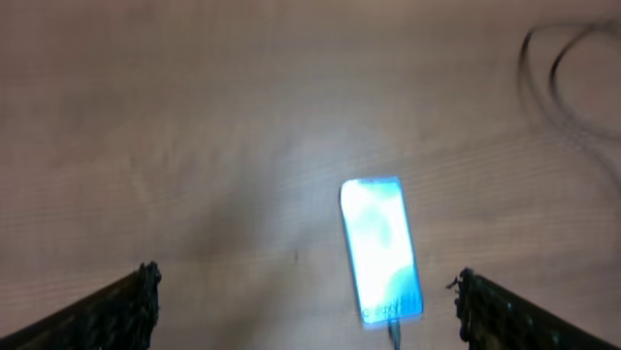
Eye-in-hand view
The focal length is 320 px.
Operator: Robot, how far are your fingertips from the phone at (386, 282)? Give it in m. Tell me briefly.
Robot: Around 0.296 m, I'd say.
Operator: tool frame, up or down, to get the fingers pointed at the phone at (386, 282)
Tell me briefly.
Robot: The gripper should go down.
